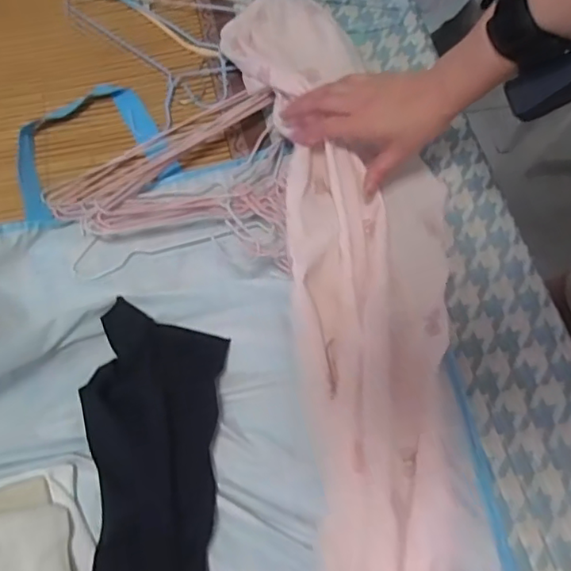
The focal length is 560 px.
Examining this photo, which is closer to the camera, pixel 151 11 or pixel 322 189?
pixel 322 189

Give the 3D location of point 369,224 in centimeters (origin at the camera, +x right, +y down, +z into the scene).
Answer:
(8.5, -7.0, 61.7)

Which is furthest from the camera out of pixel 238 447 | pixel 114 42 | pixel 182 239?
pixel 114 42

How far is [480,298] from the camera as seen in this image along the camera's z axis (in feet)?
2.11

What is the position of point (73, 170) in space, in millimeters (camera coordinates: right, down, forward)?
(-267, -144, 648)

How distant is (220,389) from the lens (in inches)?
22.72

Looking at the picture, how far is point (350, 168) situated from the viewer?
2.012ft

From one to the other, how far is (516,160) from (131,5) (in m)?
0.99

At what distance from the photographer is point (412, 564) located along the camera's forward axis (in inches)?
19.34

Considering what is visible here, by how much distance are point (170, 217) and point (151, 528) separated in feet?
0.98

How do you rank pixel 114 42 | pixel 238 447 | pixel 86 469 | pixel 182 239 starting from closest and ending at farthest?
pixel 86 469 < pixel 238 447 < pixel 182 239 < pixel 114 42

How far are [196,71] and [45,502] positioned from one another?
53.8 cm

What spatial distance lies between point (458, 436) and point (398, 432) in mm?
63

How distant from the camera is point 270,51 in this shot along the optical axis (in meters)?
0.64

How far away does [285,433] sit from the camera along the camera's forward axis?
0.57 meters

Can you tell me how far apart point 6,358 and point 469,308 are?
46.9 centimetres

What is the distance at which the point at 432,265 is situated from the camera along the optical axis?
0.64m

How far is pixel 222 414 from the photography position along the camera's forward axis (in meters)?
0.57

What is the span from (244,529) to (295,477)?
0.207 feet

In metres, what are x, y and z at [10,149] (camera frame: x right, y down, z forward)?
(-0.351, -0.172, 0.642)

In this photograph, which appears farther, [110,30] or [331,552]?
[110,30]

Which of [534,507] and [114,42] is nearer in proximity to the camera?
[534,507]

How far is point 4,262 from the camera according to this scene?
0.57 meters
